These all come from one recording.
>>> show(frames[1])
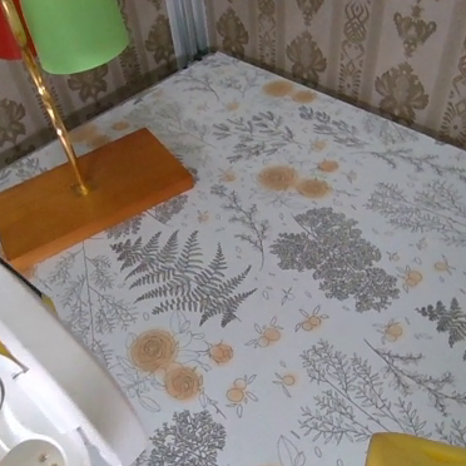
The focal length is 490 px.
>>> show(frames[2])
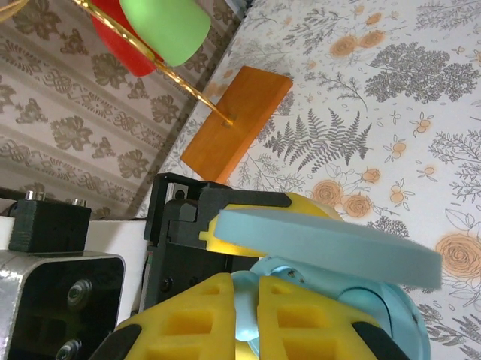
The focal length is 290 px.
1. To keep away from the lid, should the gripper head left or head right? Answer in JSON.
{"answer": "left"}
